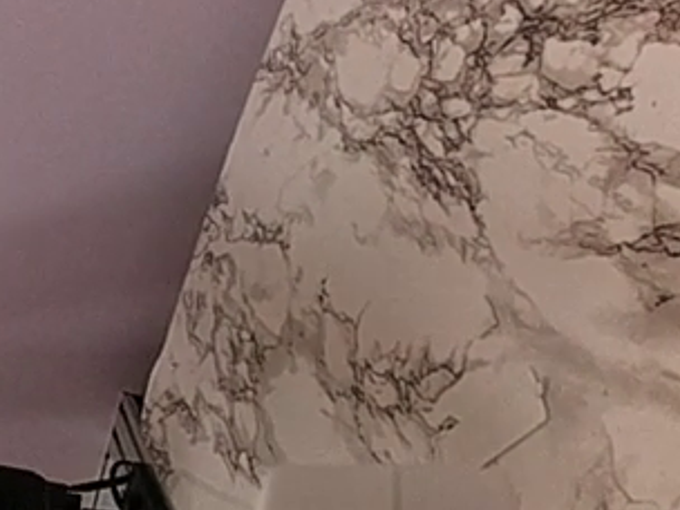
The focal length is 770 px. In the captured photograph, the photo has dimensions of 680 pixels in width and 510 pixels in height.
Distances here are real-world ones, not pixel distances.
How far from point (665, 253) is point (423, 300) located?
0.451ft

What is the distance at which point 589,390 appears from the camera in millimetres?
263

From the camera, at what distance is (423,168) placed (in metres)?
0.394

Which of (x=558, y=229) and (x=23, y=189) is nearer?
(x=558, y=229)

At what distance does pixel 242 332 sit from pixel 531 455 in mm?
296

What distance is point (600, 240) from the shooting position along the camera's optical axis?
279mm

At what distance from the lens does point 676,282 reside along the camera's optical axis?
24.3cm

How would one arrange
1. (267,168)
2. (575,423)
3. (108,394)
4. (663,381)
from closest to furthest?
(663,381) → (575,423) → (267,168) → (108,394)

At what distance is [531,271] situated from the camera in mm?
307

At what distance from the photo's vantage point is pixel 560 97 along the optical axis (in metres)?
0.318

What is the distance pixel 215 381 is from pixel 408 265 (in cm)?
23.2

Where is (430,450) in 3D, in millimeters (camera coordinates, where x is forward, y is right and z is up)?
(328, 40, -85)

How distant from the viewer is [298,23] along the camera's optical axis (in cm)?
60.5

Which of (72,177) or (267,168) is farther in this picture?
(72,177)

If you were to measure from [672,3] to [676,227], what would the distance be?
0.310 feet

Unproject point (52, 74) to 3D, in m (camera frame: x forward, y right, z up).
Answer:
(0.634, -0.249, 0.162)

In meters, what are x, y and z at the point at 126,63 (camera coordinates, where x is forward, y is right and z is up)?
(0.657, -0.188, 0.173)

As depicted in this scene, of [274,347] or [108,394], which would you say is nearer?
[274,347]

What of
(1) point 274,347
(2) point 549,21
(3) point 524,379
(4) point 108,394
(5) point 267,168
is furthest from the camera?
(4) point 108,394

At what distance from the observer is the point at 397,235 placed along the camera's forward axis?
1.312ft

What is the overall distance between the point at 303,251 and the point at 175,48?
0.287 metres

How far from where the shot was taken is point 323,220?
47.4 cm

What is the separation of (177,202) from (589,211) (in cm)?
48.8
